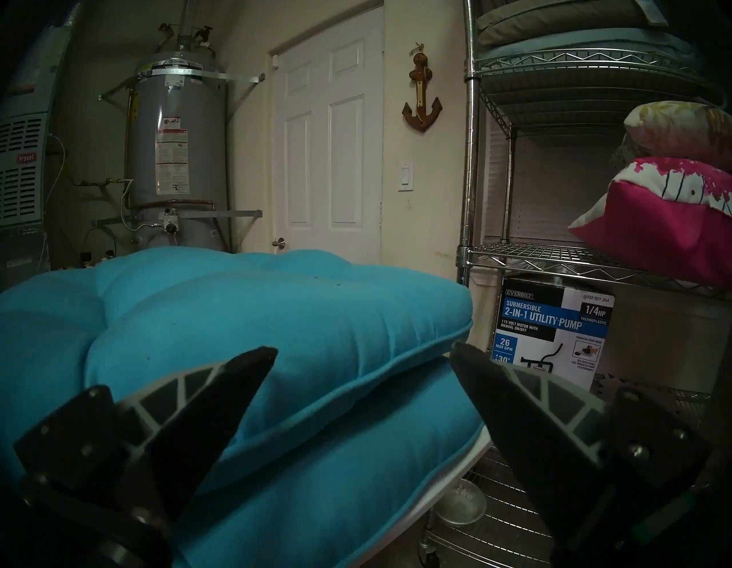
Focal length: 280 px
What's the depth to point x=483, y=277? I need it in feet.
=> 3.2 feet
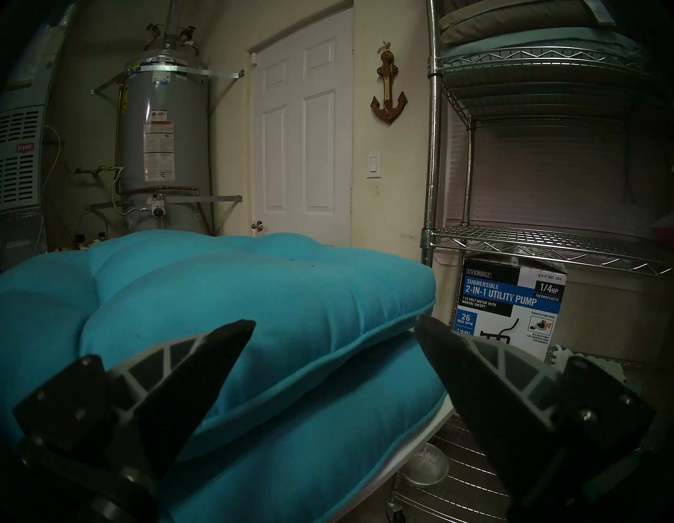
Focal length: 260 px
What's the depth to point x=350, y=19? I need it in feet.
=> 3.5 feet
